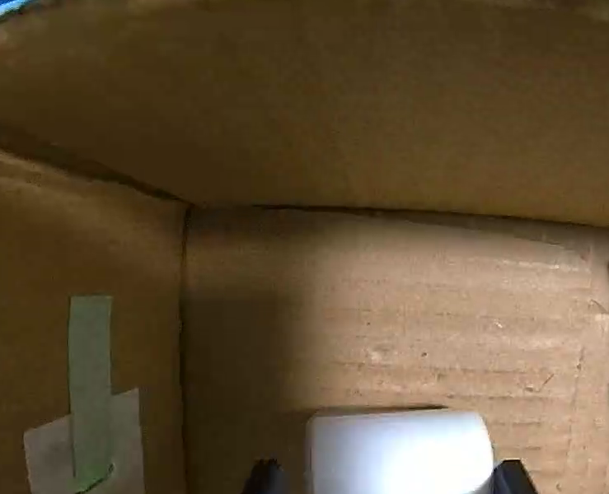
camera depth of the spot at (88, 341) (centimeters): 9.7
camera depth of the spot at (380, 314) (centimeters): 13.6
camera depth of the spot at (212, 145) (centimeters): 8.5
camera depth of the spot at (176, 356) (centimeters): 13.9
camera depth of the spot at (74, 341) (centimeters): 9.2
